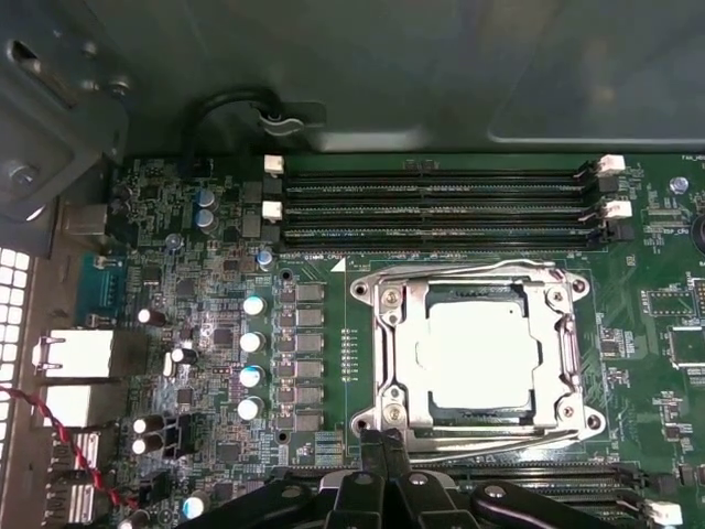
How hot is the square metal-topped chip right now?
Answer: I can't tell its temperature from a photo.
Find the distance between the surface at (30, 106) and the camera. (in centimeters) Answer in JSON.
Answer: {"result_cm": 11.6}
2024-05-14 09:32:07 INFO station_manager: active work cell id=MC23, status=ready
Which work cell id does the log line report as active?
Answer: The active work cell id is MC23.
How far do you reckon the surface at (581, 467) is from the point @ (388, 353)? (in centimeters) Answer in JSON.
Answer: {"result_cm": 8.8}
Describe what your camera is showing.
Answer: I see a green computer motherboard inside a metal case, with a shiny square processor in its socket, memory slots above and below it, a red wire at the left, and dark gripper parts at the bottom edge.
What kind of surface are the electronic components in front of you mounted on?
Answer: They are mounted on a green circuit board inside a metal case.
